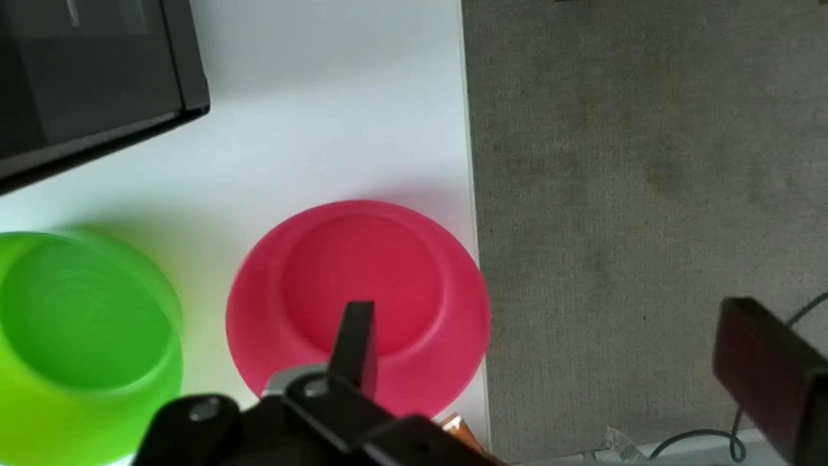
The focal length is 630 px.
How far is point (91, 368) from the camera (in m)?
0.338
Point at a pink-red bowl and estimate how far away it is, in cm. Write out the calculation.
Pixel: (358, 283)
Endpoints: (232, 286), (490, 322)
Size in pixels = sqrt((490 - 232)^2 + (322 - 286)^2) = 260 px
Physical size ≈ 12.3 cm
Depth = focal length * physical size / size in pixels = 630 * 12.3 / 260 = 29.8 cm
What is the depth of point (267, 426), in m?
0.113
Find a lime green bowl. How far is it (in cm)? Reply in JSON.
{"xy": [43, 353], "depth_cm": 33.4}
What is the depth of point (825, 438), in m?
0.093
